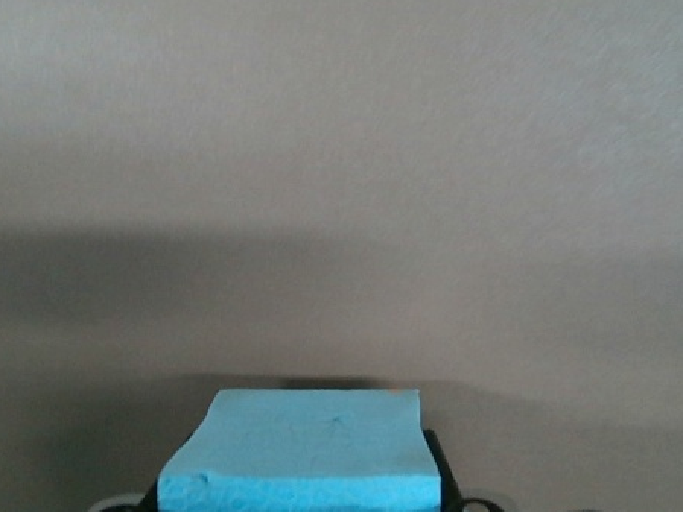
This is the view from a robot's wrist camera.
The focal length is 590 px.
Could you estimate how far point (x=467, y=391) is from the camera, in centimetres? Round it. Depth: 19 cm.
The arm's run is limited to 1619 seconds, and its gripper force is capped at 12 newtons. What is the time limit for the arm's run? The run is limited to 1619 seconds.
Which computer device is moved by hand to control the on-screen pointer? A mouse
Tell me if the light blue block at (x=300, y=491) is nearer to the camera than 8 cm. no
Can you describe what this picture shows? A light blue block with dark parts beside it sits at the bottom of the view, in front of a plain greyish surface with soft shadows.
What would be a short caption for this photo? Light blue block against a plain grey surface
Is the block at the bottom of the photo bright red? No, it's light blue.
